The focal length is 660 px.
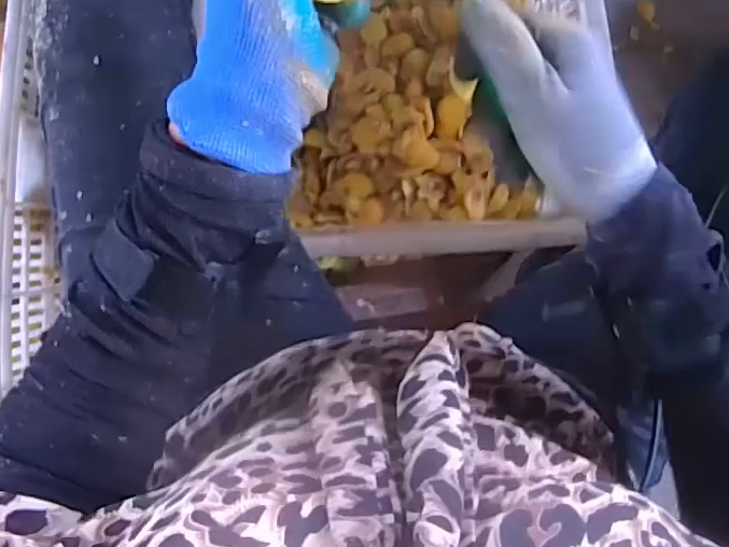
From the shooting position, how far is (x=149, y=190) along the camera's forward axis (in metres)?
0.26

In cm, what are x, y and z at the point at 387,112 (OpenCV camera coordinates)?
(2.5, -16.1, 65.4)

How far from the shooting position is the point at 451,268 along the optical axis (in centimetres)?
78.4

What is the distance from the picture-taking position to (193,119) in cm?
24.8

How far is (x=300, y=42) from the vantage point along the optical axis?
25.3 cm

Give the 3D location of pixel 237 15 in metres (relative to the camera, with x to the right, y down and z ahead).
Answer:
(-0.048, -0.100, 0.239)

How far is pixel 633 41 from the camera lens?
781 mm

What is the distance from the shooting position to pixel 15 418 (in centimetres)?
26.7

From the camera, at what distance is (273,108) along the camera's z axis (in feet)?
0.84

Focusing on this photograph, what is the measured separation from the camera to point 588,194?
0.27 metres

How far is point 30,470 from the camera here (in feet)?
0.85
